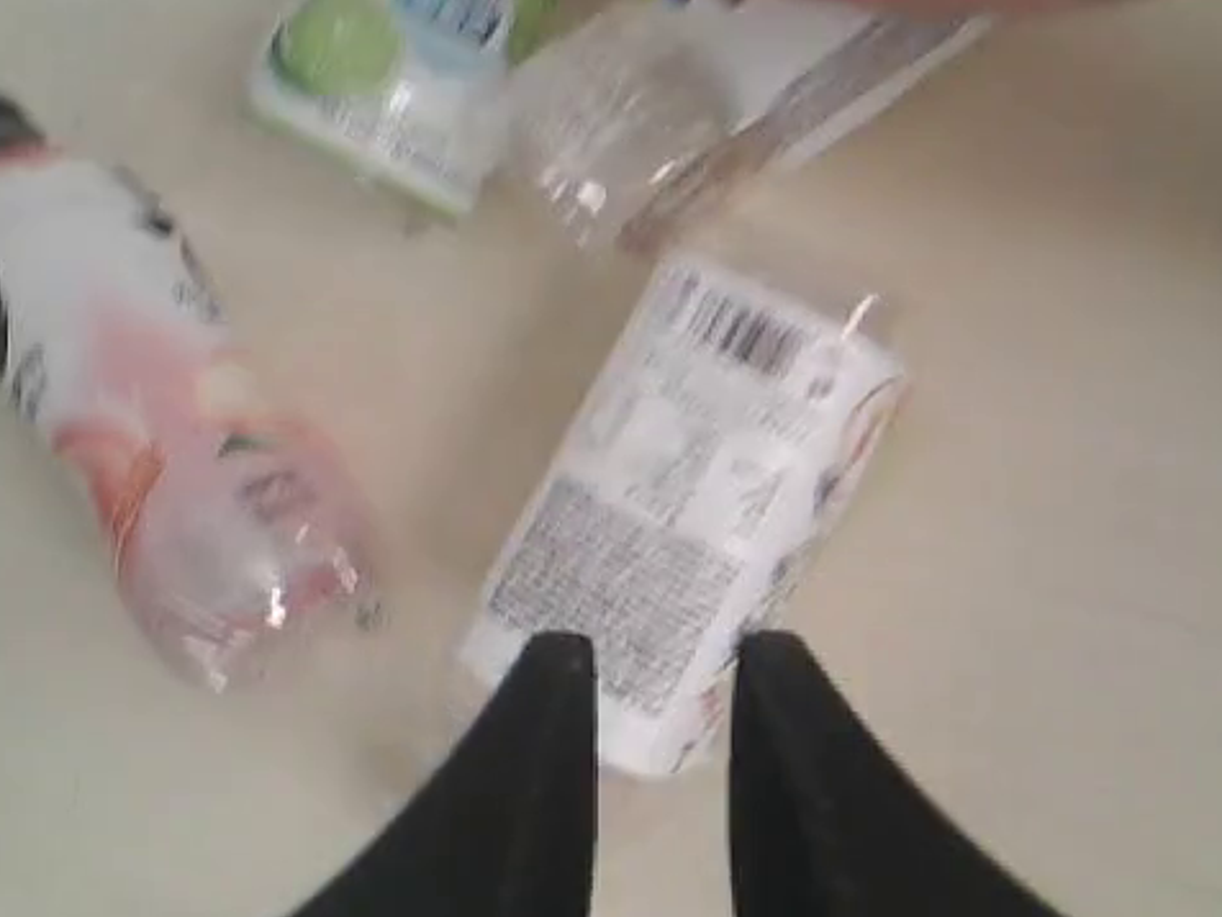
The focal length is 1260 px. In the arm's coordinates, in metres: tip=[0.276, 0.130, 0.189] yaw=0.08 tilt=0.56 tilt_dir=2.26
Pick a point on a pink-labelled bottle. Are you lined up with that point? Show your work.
Pink-labelled bottle: pixel (78, 288)
Going straight down, the gripper lands at: (928, 583)
Offset right in the picture ≈ -0.223 m
Offset up in the picture ≈ 0.074 m
Picture right, in the arm's axes = (cos(yaw), sin(yaw)) = (cos(0.08), sin(0.08)) = (0.997, 0.080)
Picture up, in the arm's axes = (-sin(yaw), cos(yaw)) = (-0.080, 0.997)
Move = offset right × picture right + offset up × picture up = -0.223 × (0.997, 0.080) + 0.074 × (-0.080, 0.997) = (-0.228, 0.056) m
Goal = tip + move = (0.276, 0.130) + (-0.228, 0.056) = (0.048, 0.186) m
Distance to move = √((-0.228)² + 0.056²) = 0.235 m
Lined up (within 0.02 m)? 0.235 ≥ 0.02, so no
